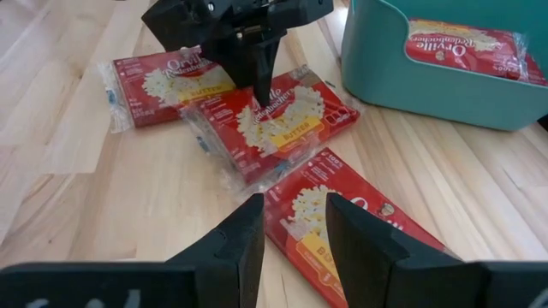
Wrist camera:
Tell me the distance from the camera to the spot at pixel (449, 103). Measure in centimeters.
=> 31.7
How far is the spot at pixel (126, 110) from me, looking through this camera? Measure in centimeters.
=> 29.0
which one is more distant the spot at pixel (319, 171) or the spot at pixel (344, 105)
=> spot at pixel (344, 105)
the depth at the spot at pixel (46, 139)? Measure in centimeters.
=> 25.6
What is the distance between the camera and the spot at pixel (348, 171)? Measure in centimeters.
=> 25.9
